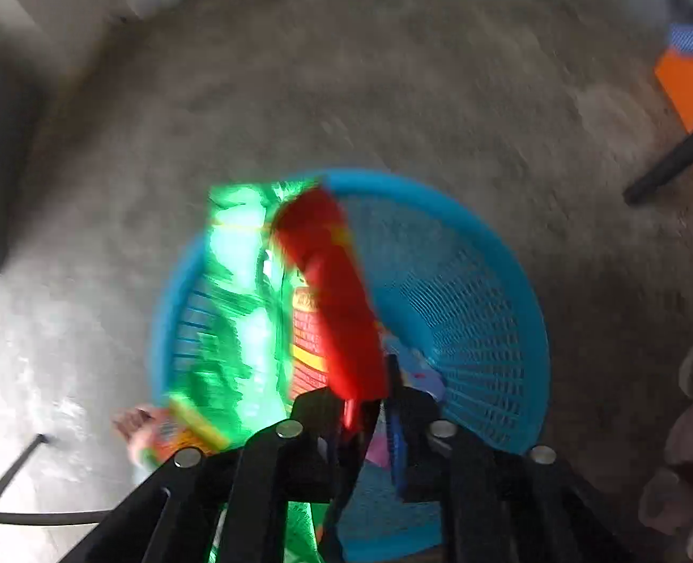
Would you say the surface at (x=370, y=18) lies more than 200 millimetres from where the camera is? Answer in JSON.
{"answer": true}
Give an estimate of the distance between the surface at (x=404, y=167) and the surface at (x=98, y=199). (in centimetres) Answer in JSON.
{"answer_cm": 60.6}
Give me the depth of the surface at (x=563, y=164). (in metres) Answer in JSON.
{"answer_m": 0.423}
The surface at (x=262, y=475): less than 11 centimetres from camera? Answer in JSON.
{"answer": true}
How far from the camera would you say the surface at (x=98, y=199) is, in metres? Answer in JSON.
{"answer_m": 0.525}
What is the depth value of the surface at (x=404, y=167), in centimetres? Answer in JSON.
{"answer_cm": 44.6}
